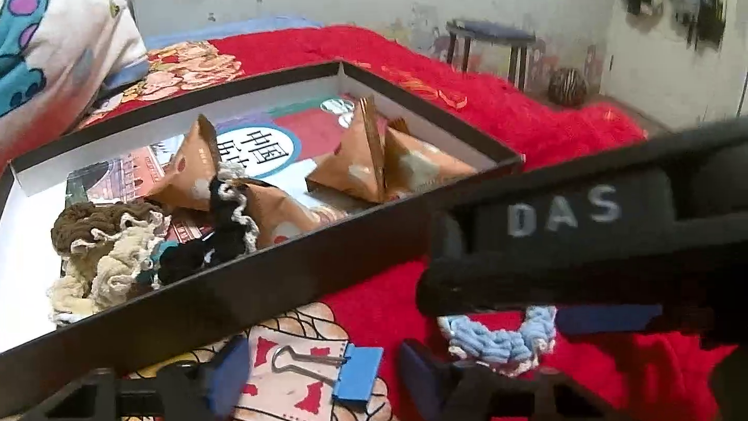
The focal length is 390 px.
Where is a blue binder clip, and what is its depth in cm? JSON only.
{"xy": [347, 373], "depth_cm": 15.2}
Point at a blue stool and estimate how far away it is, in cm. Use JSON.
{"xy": [491, 30], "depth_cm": 99.5}
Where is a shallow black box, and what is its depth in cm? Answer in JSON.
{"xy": [248, 296], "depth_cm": 16.1}
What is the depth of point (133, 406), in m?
0.087
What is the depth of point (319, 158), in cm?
27.1
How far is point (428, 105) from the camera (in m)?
0.266
